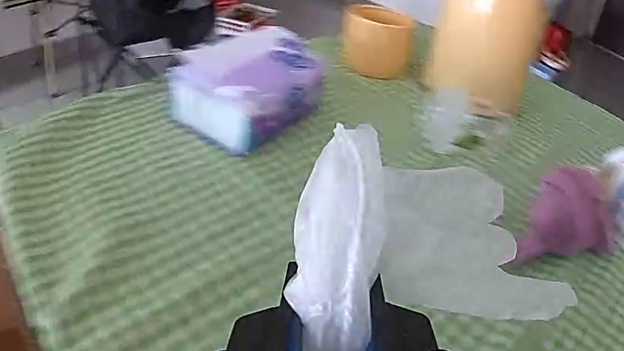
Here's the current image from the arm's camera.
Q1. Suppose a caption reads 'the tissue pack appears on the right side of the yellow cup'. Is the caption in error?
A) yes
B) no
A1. A

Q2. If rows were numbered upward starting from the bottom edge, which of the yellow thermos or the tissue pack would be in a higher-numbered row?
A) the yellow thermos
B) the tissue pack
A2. A

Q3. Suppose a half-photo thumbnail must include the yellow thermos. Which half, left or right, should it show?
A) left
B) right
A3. B

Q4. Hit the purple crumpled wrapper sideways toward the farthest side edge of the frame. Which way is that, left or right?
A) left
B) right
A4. A

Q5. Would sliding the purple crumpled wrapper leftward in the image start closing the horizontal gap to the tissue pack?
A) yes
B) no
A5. A

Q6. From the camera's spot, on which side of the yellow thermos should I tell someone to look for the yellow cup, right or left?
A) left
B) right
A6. A

